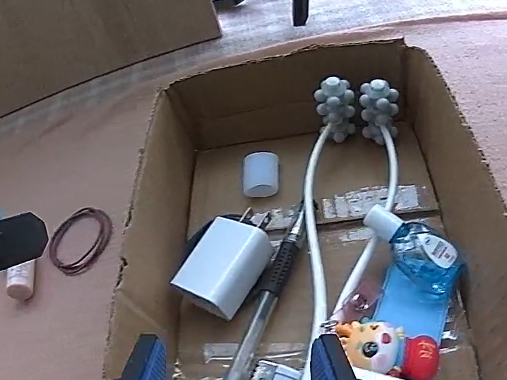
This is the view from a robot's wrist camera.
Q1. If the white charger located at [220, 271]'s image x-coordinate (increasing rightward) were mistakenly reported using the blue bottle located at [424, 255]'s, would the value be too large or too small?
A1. Too large.

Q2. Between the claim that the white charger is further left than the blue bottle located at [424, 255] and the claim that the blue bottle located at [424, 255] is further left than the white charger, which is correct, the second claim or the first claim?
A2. The first claim.

